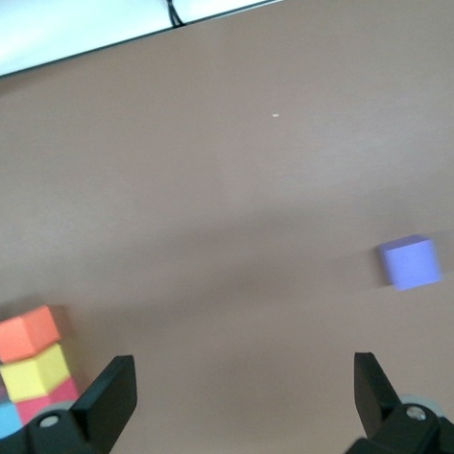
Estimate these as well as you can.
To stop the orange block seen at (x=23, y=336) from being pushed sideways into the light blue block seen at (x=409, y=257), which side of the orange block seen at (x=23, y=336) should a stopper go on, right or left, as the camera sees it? right
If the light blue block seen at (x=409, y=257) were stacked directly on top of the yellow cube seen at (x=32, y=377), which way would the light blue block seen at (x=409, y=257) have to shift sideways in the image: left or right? left
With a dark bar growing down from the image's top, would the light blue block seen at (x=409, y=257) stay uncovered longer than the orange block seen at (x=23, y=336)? no
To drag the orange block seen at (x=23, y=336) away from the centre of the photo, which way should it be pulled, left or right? left
